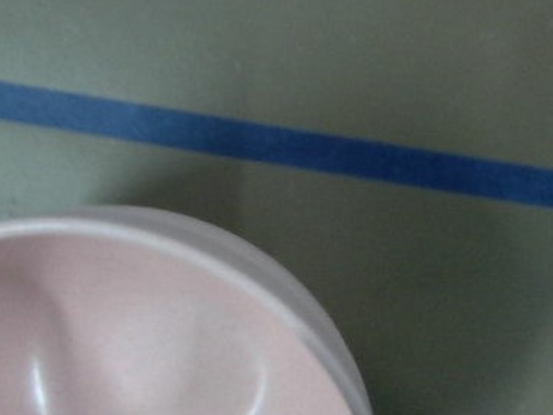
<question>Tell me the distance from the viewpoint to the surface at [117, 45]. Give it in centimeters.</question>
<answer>17.8 centimeters</answer>
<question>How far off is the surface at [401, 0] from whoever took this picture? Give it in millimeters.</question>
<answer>166 millimeters</answer>
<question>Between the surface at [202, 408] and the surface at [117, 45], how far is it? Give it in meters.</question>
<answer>0.100 meters</answer>
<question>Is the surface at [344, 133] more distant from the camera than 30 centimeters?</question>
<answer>No</answer>
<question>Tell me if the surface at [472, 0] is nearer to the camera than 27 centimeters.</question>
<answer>Yes</answer>
